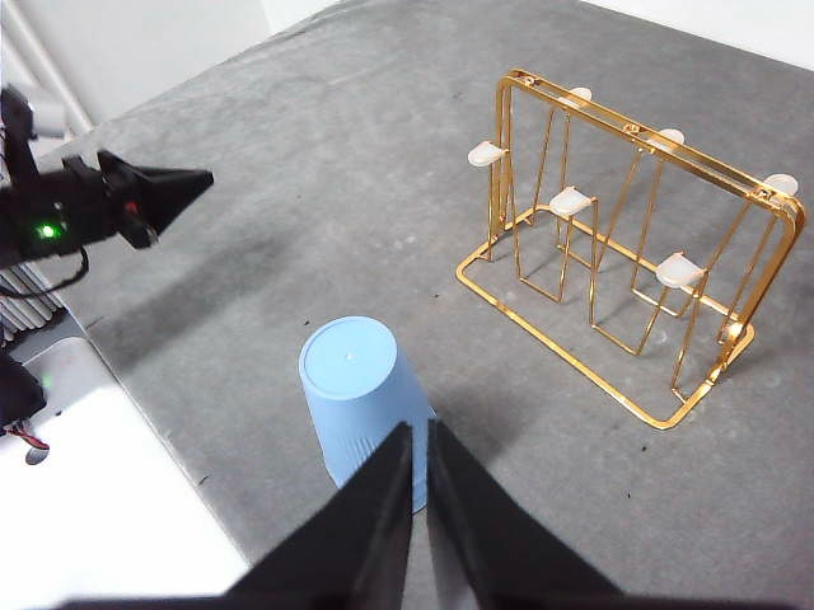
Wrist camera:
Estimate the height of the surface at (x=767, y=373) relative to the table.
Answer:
Around 0 millimeters
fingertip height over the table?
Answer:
Around 295 millimeters
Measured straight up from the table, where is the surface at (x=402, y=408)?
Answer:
Around 112 millimeters
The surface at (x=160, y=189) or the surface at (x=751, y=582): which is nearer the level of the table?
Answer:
The surface at (x=751, y=582)
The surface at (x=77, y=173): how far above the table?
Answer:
Around 166 millimeters
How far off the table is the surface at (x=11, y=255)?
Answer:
Around 143 millimeters
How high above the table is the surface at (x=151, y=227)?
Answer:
Around 108 millimeters
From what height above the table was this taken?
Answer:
Around 409 millimeters
